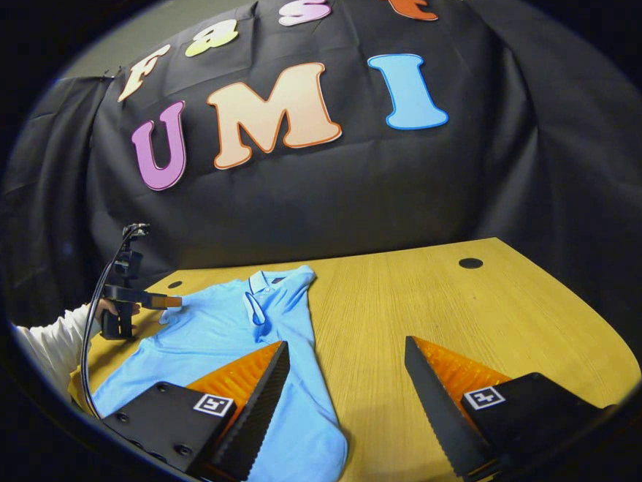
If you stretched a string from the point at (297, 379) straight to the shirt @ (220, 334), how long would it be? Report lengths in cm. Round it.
19 centimetres
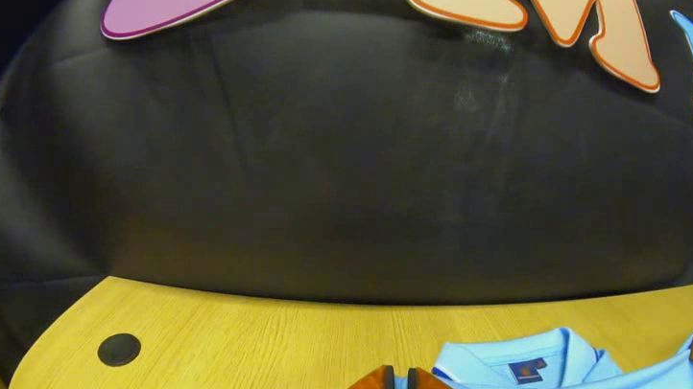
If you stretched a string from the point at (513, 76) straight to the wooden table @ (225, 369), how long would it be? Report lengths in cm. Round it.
39 centimetres
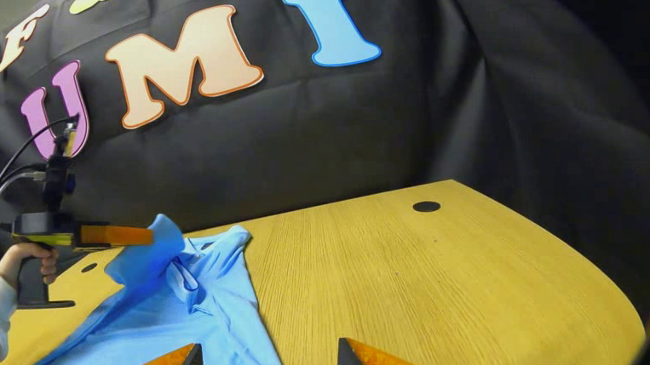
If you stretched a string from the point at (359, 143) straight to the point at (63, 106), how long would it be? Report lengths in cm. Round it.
78 centimetres
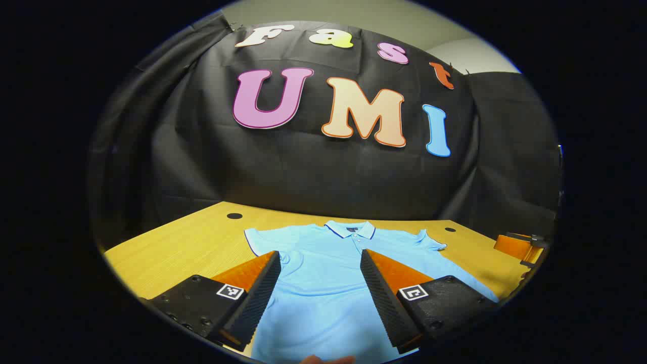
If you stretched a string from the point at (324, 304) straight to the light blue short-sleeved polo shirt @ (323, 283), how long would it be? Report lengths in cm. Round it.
5 centimetres
